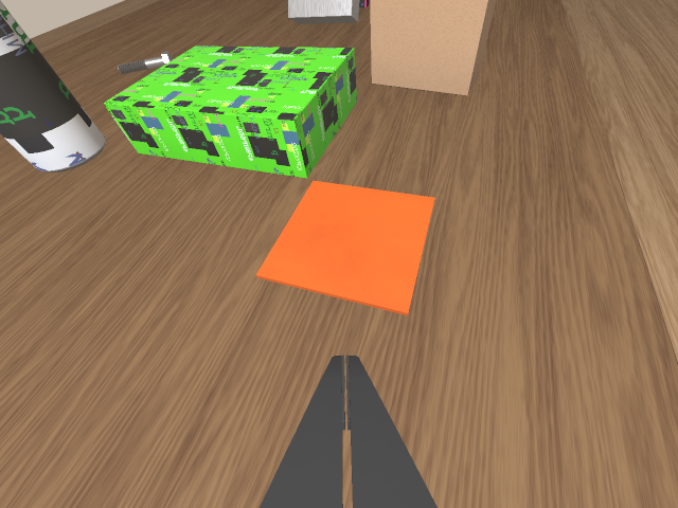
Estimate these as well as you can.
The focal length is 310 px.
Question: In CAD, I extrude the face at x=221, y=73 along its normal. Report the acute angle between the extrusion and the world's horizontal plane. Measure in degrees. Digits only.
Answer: 90

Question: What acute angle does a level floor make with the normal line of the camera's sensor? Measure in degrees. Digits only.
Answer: 51

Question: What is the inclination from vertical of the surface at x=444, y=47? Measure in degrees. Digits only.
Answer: 0

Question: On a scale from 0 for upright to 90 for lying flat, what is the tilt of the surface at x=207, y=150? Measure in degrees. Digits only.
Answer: 0

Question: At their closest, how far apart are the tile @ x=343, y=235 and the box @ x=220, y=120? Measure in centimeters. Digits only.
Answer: 0.8

